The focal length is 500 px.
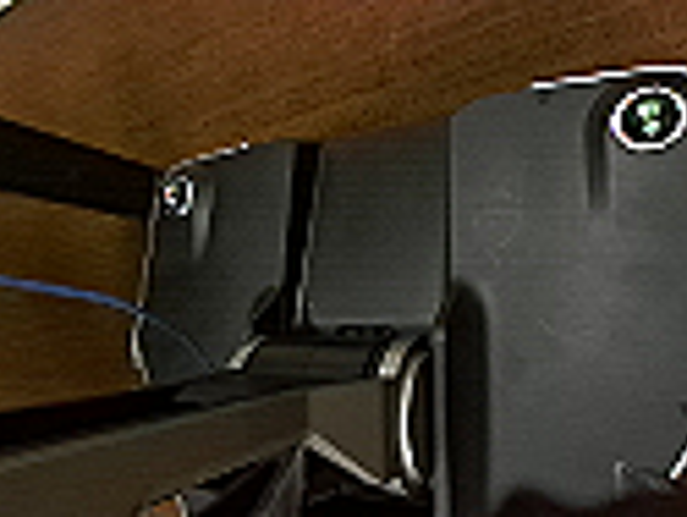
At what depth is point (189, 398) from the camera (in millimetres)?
337

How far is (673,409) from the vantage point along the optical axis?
362 millimetres

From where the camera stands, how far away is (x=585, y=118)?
1.417 ft

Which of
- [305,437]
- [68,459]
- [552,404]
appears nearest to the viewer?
[68,459]

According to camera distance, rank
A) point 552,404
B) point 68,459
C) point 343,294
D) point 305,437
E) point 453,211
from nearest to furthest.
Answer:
point 68,459 → point 305,437 → point 552,404 → point 453,211 → point 343,294

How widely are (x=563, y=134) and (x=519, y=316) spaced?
17.1cm

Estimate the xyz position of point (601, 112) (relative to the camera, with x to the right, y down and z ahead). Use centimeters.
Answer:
(22.9, -13.0, 42.5)

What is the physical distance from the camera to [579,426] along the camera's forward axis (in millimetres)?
390

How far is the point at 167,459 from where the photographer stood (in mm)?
218

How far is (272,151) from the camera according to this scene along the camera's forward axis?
621 mm

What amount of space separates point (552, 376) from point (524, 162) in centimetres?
19.5

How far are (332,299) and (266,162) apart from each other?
193 millimetres

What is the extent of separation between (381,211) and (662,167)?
281 mm

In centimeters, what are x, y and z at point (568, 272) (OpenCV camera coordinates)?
(19.4, 1.2, 41.6)

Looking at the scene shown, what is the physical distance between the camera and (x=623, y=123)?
411mm

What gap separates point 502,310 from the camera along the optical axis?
430mm

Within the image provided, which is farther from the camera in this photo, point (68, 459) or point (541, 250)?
point (541, 250)

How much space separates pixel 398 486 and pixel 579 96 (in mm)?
371

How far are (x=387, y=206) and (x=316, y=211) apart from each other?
9.6 centimetres

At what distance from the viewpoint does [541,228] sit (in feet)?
1.421

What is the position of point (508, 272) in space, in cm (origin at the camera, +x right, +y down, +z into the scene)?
(14.8, 1.2, 43.6)

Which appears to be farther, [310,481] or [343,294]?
[343,294]
